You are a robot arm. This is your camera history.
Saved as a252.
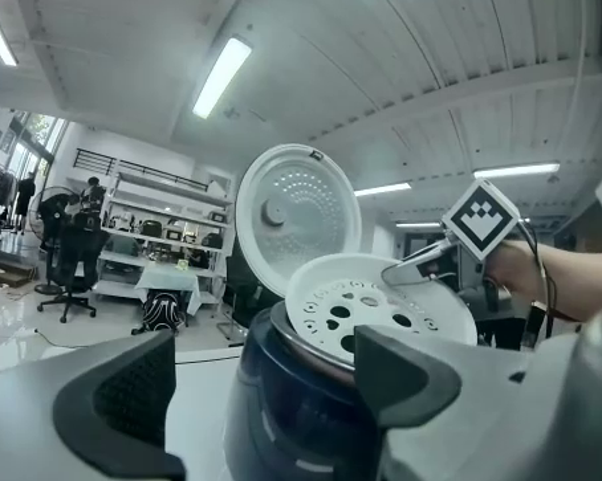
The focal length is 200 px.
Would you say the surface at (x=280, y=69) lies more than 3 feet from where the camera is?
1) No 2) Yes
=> 2) Yes
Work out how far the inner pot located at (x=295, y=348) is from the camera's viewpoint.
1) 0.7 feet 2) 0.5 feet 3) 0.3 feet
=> 2) 0.5 feet
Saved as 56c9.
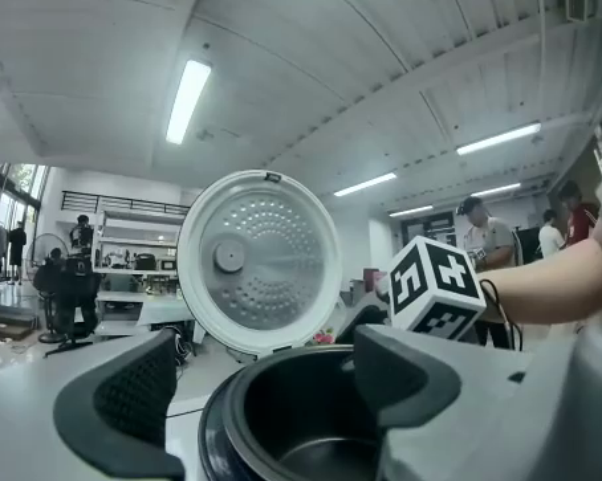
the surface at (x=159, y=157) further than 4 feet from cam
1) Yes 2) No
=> 1) Yes
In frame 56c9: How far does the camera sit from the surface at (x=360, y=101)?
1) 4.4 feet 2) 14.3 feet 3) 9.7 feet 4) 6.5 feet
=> 4) 6.5 feet
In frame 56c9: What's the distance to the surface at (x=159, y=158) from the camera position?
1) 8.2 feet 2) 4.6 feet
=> 1) 8.2 feet
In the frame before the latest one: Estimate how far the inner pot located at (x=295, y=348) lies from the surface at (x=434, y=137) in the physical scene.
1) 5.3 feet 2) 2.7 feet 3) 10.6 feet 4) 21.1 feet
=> 3) 10.6 feet
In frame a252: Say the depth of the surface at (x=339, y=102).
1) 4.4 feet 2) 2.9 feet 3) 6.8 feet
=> 3) 6.8 feet
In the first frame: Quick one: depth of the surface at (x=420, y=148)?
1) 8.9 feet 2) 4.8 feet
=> 1) 8.9 feet
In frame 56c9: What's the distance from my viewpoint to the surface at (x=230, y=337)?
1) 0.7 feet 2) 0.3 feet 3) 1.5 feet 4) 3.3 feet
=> 1) 0.7 feet
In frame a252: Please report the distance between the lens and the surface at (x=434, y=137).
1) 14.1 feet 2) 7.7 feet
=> 2) 7.7 feet
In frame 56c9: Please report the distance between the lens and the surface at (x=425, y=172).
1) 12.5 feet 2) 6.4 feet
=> 1) 12.5 feet
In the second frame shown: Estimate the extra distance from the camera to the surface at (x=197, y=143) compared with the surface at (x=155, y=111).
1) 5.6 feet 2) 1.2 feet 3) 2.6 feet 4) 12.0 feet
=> 3) 2.6 feet
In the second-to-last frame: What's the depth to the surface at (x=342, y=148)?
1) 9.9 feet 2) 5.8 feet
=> 1) 9.9 feet
